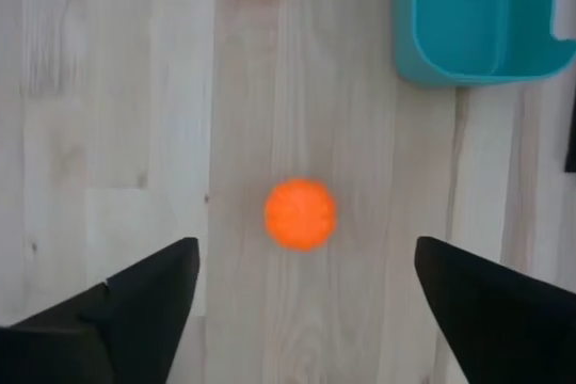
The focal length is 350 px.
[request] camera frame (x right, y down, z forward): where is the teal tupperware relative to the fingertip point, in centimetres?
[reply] (13.3, -13.4, 14.7)
